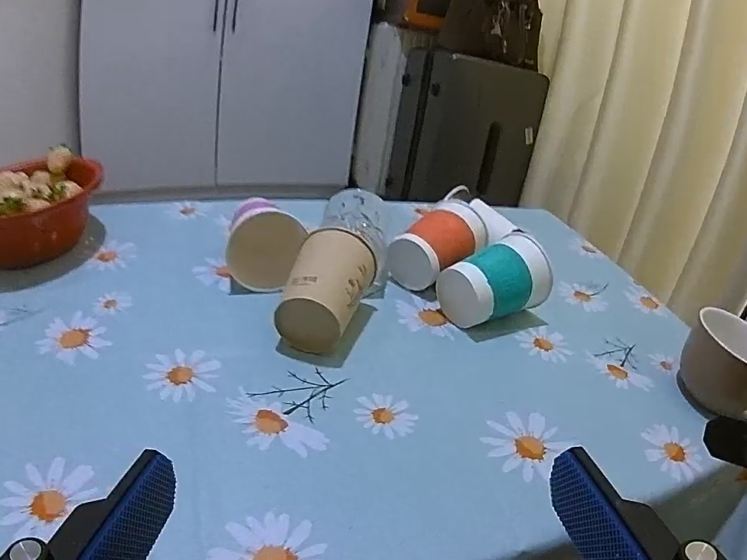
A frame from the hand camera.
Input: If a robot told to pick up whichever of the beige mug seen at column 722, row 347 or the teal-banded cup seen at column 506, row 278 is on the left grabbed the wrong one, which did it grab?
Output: the beige mug
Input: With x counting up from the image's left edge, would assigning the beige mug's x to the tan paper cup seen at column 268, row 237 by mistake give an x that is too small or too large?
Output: too large
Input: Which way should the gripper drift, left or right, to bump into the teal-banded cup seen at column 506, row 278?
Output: right
